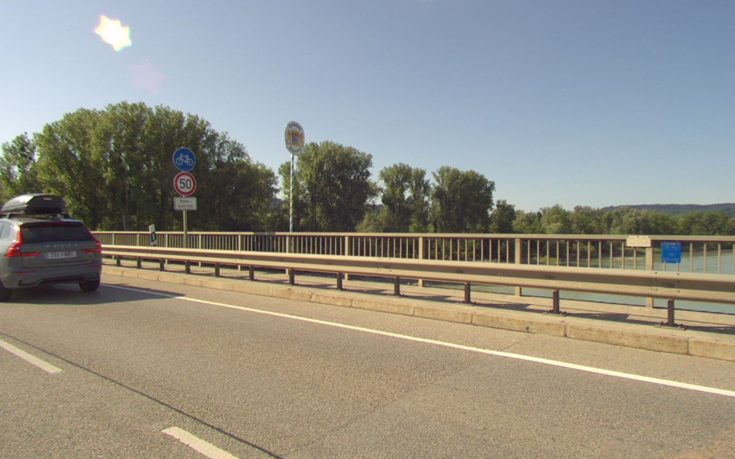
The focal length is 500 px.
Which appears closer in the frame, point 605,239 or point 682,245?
point 682,245

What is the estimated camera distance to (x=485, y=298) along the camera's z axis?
805 cm

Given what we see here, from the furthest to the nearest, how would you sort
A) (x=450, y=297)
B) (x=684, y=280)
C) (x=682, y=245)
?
(x=450, y=297) → (x=682, y=245) → (x=684, y=280)

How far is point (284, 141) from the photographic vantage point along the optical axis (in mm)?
11781

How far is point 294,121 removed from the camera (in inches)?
472

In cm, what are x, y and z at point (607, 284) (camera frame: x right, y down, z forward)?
(285, 64, 611)

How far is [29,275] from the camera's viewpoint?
902 cm

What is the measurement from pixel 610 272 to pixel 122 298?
858cm

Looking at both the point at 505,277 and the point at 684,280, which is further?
the point at 505,277

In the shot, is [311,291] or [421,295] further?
[311,291]

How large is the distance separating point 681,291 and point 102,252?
9.93m

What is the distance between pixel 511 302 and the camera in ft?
25.2

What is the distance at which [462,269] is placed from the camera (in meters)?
7.33

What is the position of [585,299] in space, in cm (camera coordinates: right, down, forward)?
(325, 102, 764)

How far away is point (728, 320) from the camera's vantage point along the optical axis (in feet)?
20.4

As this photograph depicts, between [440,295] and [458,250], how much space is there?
3.54 feet

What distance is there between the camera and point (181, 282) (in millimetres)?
11771

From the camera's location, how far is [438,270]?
760 cm

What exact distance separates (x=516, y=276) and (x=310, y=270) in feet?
13.3

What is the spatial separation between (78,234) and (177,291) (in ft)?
7.23

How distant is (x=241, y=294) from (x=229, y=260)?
137cm

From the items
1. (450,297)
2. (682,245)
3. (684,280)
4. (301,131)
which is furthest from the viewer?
(301,131)

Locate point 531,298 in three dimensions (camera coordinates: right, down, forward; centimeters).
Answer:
(256, 104, 797)
